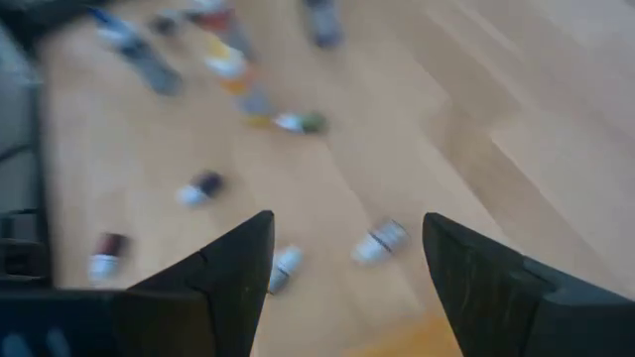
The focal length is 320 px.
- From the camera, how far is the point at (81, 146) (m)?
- 0.423 metres, roughly.
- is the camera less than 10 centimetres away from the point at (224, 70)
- no
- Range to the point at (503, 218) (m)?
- It's roughly 0.280 metres from the lens.
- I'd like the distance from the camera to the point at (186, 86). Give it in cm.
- It's roughly 42.8 centimetres from the lens.
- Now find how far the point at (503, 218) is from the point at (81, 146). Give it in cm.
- The distance is about 50.1 centimetres.
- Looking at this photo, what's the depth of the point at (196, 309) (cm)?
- Roughly 5.5 centimetres.
